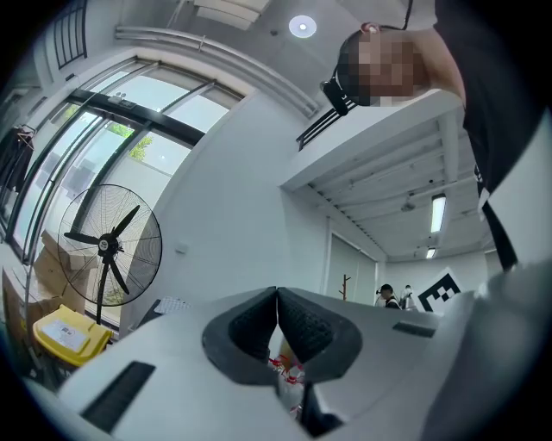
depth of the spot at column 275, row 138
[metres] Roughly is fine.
Its depth is about 2.38m.
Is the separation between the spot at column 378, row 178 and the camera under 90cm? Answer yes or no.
No
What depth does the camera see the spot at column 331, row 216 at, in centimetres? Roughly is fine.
284cm, roughly.
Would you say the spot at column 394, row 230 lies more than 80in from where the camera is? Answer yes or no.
Yes
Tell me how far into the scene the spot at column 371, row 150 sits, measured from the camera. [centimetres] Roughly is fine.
That's 147cm.
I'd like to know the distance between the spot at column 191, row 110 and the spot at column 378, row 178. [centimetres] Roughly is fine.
Around 380cm.
